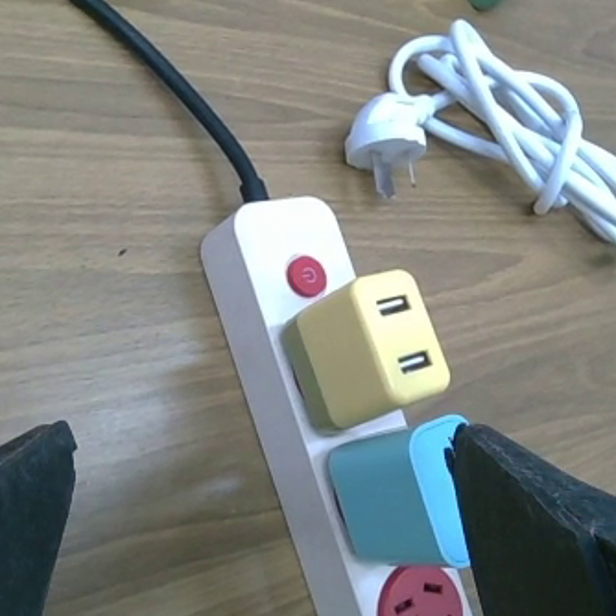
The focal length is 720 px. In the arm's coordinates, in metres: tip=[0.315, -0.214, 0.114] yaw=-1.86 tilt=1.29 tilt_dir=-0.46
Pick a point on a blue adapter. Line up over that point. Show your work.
Blue adapter: at (397, 497)
Going straight down, the gripper lands at: (114, 506)
Offset right in the image ~ 0.066 m
Offset up in the image ~ -0.001 m
Image right, in the arm's axes = (cos(yaw), sin(yaw)) = (cos(-1.86), sin(-1.86)) = (-0.285, -0.958)
Image up, in the arm's axes = (-sin(yaw), cos(yaw)) = (0.958, -0.285)
Move = offset right * image right + offset up * image up = 0.066 * (-0.285, -0.958) + (-0.001) * (0.958, -0.285) = (-0.020, -0.063) m
Target = tip + move = (0.315, -0.214) + (-0.020, -0.063) = (0.295, -0.277) m
Length of the move = sqrt((-0.020)**2 + (-0.063)**2) = 0.066 m
Lined up already (within 0.02 m)? 0.066 >= 0.02, so no
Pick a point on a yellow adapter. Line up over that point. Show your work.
Yellow adapter: at (369, 349)
Going straight down, the gripper lands at: (114, 506)
Offset right in the image ~ 0.049 m
Offset up in the image ~ 0.039 m
Image right, in the arm's axes = (cos(yaw), sin(yaw)) = (cos(-1.86), sin(-1.86)) = (-0.285, -0.958)
Image up, in the arm's axes = (-sin(yaw), cos(yaw)) = (0.958, -0.285)
Move = offset right * image right + offset up * image up = 0.049 * (-0.285, -0.958) + 0.039 * (0.958, -0.285) = (0.023, -0.058) m
Target = tip + move = (0.315, -0.214) + (0.023, -0.058) = (0.338, -0.272) m
Length of the move = sqrt(0.023**2 + (-0.058)**2) = 0.062 m
Lined up already (within 0.02 m)? 0.062 >= 0.02, so no
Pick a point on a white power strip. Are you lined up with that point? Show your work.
White power strip: at (272, 367)
Going straight down, the gripper lands at: (114, 506)
Offset right in the image ~ 0.044 m
Offset up in the image ~ 0.048 m
Image right, in the arm's axes = (cos(yaw), sin(yaw)) = (cos(-1.86), sin(-1.86)) = (-0.285, -0.958)
Image up, in the arm's axes = (-sin(yaw), cos(yaw)) = (0.958, -0.285)
Move = offset right * image right + offset up * image up = 0.044 * (-0.285, -0.958) + 0.048 * (0.958, -0.285) = (0.033, -0.056) m
Target = tip + move = (0.315, -0.214) + (0.033, -0.056) = (0.348, -0.270) m
Length of the move = sqrt(0.033**2 + (-0.056)**2) = 0.065 m
Lined up (within 0.02 m)? 0.065 >= 0.02, so no
